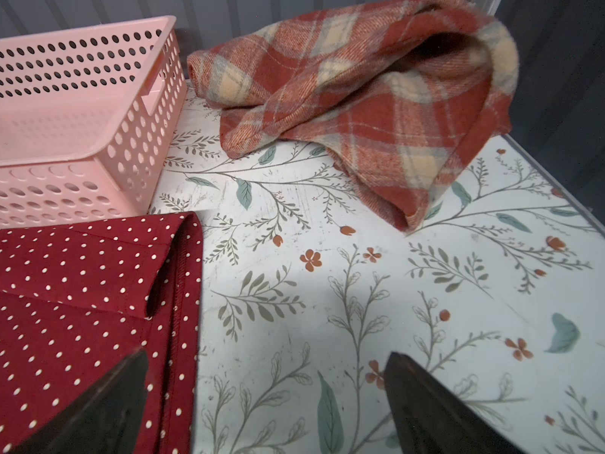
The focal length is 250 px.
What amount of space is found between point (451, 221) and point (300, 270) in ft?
0.456

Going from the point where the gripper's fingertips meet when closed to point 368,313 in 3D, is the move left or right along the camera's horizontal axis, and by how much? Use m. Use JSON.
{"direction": "right", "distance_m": 0.057}

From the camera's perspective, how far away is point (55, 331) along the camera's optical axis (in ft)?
0.560

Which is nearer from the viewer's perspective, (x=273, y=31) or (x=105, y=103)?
(x=273, y=31)

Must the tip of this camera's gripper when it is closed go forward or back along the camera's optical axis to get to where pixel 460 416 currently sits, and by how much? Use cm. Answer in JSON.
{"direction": "back", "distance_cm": 2.4}

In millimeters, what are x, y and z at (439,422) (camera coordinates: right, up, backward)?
(36, -50, -75)

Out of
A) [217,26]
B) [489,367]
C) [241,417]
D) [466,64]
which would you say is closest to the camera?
[241,417]

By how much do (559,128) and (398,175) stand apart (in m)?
0.180

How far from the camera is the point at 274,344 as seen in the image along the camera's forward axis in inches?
6.88

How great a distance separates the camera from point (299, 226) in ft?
0.764

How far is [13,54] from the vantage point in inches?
11.77

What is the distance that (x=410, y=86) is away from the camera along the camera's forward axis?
9.77 inches

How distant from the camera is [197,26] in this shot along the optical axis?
0.334 m

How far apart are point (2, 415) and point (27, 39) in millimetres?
412

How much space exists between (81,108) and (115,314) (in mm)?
334

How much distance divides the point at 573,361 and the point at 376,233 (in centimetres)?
13.3

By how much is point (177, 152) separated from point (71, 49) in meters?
0.210

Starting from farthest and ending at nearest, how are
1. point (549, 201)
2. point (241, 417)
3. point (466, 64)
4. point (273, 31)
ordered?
point (273, 31) > point (549, 201) > point (466, 64) > point (241, 417)

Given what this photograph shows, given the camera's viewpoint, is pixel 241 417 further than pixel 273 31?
No

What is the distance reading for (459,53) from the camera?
21.5cm

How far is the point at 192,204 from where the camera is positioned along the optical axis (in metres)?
0.245

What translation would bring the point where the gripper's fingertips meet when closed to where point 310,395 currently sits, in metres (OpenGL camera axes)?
(0.015, -0.046, -0.063)

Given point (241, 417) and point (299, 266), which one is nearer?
point (241, 417)

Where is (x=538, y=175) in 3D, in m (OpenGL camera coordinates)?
(0.224, 0.046, -0.276)

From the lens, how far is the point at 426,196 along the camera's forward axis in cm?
22.5

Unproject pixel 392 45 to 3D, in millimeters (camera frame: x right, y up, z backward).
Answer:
(66, 129, -203)

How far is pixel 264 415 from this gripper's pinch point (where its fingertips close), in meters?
0.079
